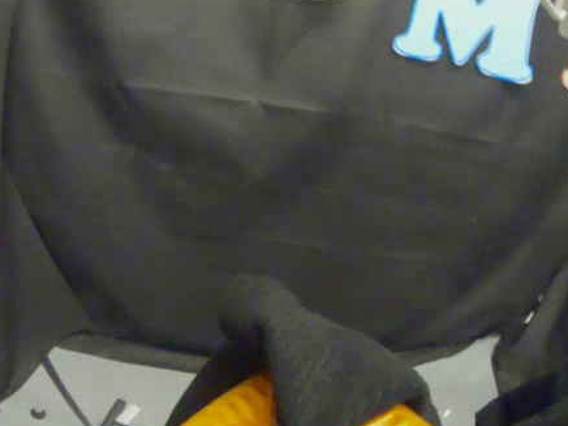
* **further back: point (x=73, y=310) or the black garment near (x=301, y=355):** Point (x=73, y=310).
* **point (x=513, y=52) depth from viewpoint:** 0.77 m.
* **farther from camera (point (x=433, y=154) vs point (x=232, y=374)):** Point (x=433, y=154).
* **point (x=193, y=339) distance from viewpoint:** 1.27 m.
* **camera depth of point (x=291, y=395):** 0.10 m.
